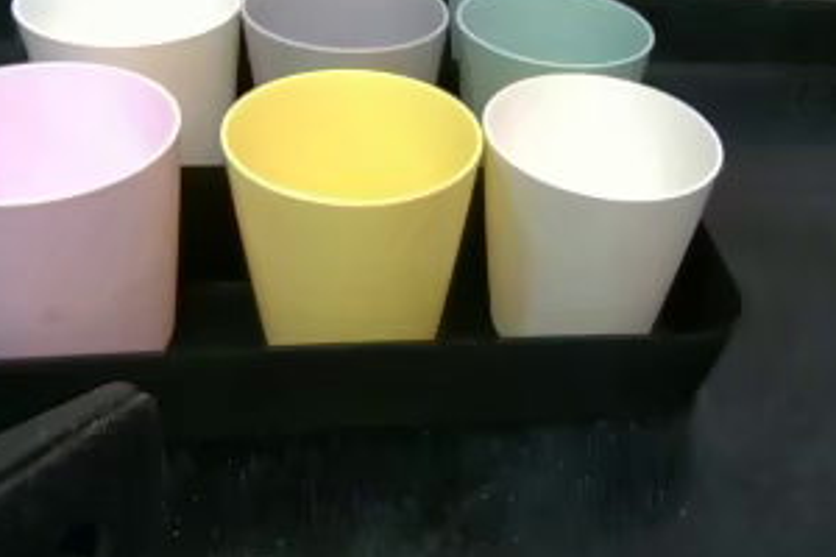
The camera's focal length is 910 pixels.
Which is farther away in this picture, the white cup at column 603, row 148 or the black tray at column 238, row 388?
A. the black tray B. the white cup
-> B
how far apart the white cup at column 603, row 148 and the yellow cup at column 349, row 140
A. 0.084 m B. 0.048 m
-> A
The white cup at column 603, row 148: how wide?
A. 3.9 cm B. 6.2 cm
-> B
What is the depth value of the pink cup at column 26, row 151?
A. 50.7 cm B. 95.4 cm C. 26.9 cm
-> C
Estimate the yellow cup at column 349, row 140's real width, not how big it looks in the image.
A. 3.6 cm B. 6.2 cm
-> B
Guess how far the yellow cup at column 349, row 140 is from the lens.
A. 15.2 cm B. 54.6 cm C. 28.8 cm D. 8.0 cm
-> C
